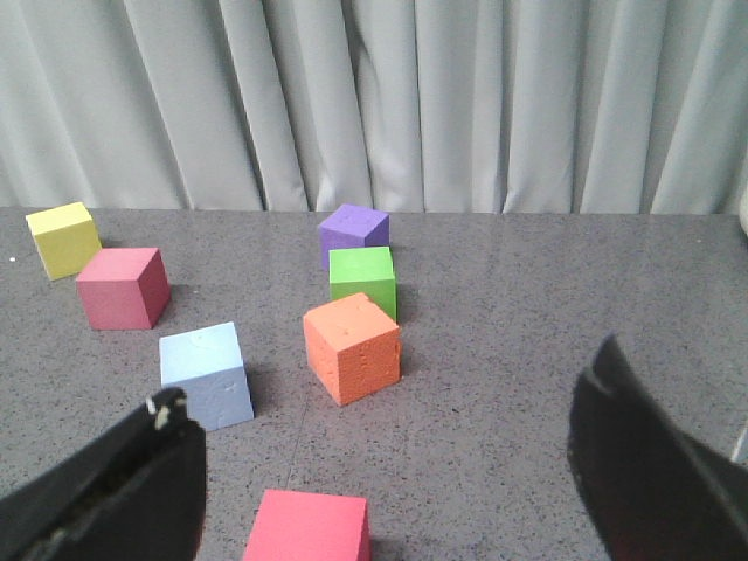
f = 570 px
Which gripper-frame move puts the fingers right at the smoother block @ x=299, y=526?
Travel 4.4cm to the left, 17.9cm down and 15.5cm forward.

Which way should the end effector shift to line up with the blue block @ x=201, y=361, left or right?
Left!

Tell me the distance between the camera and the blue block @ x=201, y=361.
Its depth is about 44.6cm.

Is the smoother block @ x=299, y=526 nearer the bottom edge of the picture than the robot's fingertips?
Yes.

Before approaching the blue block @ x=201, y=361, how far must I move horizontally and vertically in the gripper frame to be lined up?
The sideways and vertical offset from the gripper's axis to the blue block @ x=201, y=361 is 13.5cm to the left and 15.4cm down.

